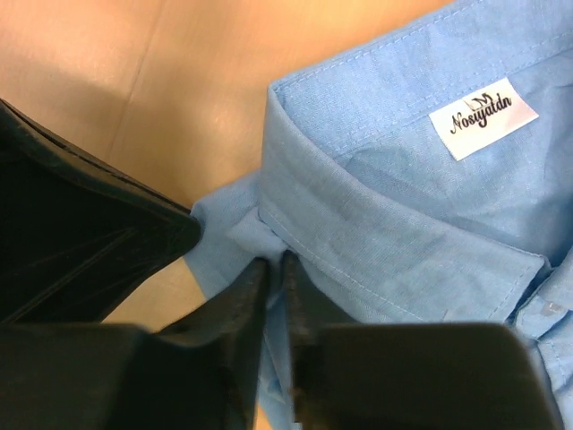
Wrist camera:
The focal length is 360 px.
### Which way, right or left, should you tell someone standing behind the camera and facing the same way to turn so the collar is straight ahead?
right

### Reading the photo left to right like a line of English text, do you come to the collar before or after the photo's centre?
after

